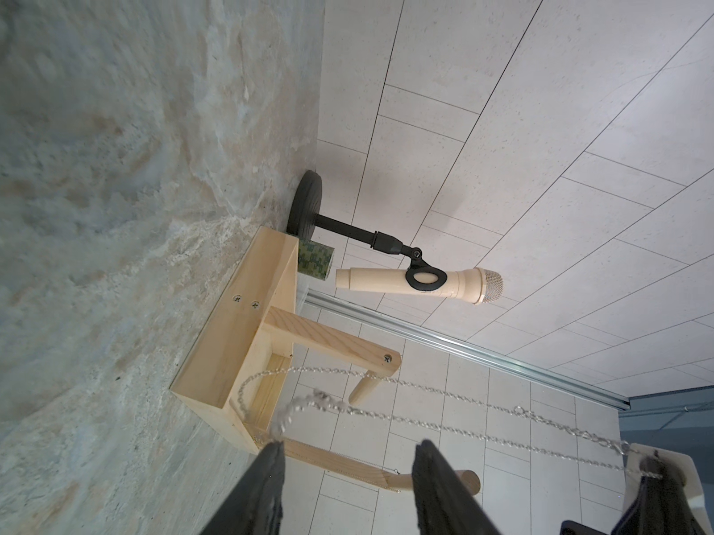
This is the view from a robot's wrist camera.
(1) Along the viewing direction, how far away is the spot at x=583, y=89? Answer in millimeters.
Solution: 335 mm
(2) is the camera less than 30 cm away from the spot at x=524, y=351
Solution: no
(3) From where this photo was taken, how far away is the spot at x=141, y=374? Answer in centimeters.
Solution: 15.4 cm
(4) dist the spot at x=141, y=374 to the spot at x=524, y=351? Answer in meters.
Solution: 0.865 m
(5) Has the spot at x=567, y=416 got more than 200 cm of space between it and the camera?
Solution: no
